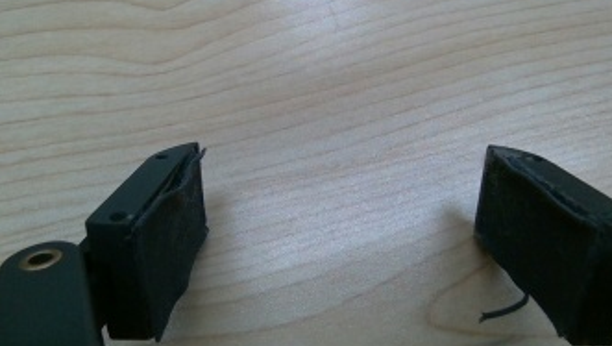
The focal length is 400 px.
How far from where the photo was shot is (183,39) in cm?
13.4

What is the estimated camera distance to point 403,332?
96 mm

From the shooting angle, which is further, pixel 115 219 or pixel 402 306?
pixel 402 306

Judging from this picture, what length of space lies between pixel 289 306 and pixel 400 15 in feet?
0.340

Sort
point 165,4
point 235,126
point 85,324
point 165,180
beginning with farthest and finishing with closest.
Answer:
point 165,4, point 235,126, point 165,180, point 85,324

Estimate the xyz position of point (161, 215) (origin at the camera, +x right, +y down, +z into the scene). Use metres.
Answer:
(-0.025, 0.007, 0.071)

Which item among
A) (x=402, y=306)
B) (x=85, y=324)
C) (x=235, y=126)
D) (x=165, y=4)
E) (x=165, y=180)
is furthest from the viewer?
(x=165, y=4)

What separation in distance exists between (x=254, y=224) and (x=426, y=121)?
0.060 m

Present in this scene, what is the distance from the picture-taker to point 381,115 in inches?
4.80

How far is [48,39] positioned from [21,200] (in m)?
0.059

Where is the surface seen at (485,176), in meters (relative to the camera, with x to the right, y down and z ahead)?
(0.040, 0.001, 0.089)

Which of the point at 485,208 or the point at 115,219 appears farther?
the point at 485,208

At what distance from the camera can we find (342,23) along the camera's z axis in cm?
13.8

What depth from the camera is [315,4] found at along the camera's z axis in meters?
0.141

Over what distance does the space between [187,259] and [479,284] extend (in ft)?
0.232

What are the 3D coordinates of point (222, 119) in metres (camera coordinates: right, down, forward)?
(-0.025, -0.016, 0.121)

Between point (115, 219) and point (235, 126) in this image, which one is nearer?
point (115, 219)

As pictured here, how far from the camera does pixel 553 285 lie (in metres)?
0.071

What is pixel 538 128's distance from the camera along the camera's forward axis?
0.121 meters

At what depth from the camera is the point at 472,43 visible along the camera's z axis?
13.4 centimetres

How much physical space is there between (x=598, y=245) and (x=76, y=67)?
144 mm

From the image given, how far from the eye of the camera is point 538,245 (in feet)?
0.241

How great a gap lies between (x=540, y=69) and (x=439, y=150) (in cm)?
4.8
